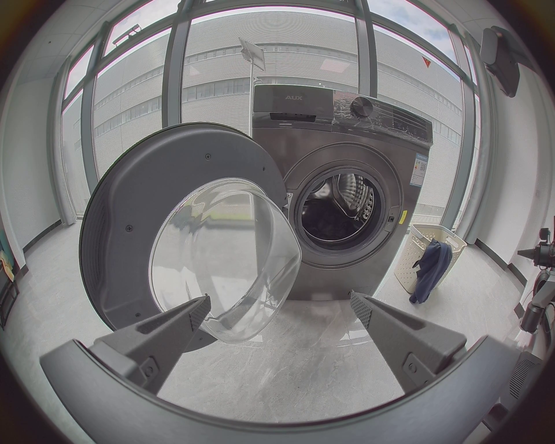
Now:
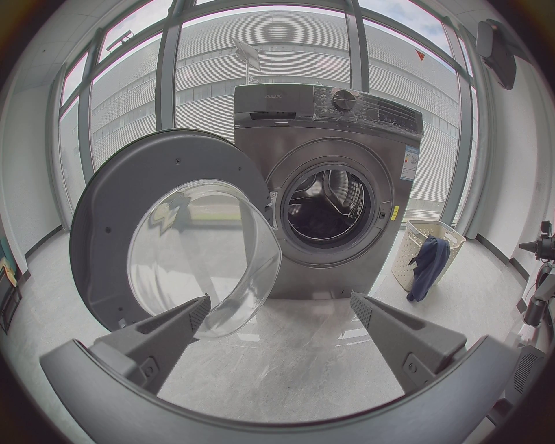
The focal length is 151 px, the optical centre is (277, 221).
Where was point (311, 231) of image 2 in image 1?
[320, 233]
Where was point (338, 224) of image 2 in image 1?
[347, 226]
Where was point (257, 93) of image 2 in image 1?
[277, 93]
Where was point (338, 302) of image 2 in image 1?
[343, 303]
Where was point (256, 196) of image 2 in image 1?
[276, 196]
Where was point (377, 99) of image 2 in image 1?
[390, 106]
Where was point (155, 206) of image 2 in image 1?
[182, 204]
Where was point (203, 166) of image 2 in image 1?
[231, 164]
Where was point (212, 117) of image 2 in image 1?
[215, 116]
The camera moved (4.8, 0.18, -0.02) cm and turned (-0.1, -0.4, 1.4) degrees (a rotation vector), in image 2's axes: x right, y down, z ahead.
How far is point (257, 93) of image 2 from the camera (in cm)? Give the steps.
Same point in image 1: (277, 93)
Lens distortion: too large to triangulate
Depth ~ 32.1 cm
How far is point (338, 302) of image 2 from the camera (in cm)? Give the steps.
Same point in image 1: (343, 303)
Lens distortion: too large to triangulate
Depth ~ 67.2 cm
